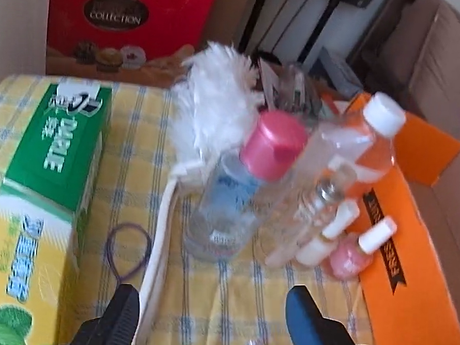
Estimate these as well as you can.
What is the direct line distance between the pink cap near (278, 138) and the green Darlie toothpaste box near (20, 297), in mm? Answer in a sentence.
The estimated distance from the green Darlie toothpaste box near (20, 297) to the pink cap near (278, 138) is 150 mm.
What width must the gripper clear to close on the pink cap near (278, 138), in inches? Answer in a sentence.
The real-world width of the pink cap near (278, 138) is close to 1.0 in.
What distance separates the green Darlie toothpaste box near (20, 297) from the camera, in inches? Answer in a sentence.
From the lens, the green Darlie toothpaste box near (20, 297) is about 5.4 in away.
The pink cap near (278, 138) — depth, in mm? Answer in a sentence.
Seen from the camera, the pink cap near (278, 138) lies at a depth of 145 mm.
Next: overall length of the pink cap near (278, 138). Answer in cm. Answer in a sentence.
In real life, the pink cap near (278, 138) is about 3.7 cm long.
